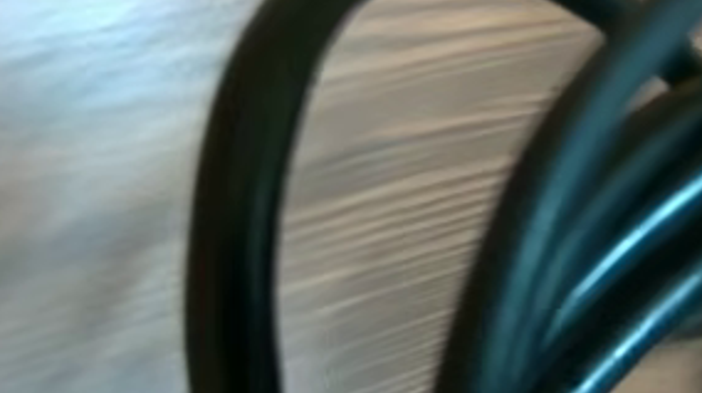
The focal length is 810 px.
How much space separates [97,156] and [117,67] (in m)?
0.024

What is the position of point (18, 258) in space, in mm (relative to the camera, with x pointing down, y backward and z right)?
(16, -209, -84)

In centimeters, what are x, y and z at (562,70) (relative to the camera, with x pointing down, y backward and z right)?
(-4.3, -27.7, 7.3)

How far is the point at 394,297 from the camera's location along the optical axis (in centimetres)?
25.4

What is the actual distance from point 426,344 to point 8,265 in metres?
0.127

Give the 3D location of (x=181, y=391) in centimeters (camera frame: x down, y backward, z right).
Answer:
(5.6, -22.7, -4.8)

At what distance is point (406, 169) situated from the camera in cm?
25.4

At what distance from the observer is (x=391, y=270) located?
9.98 inches

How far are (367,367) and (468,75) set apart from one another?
99 mm

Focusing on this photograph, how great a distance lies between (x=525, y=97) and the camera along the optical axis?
271 millimetres

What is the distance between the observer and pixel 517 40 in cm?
26.9

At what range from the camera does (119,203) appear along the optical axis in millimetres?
219

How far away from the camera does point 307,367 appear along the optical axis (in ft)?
0.797

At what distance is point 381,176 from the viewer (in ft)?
0.821

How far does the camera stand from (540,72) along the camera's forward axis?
0.273 m

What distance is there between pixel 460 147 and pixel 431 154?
11mm
